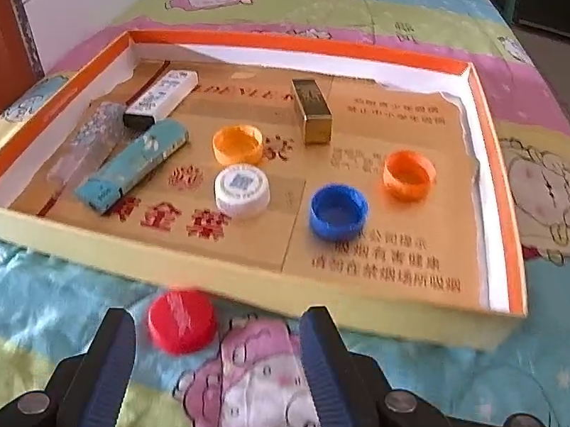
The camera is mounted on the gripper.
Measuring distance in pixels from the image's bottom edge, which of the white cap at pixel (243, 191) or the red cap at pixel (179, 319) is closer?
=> The red cap.
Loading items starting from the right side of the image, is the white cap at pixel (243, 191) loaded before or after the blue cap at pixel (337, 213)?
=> After.
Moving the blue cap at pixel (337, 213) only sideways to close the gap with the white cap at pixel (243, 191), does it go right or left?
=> Left.
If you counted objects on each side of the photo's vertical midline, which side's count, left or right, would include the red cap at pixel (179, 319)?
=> Left.
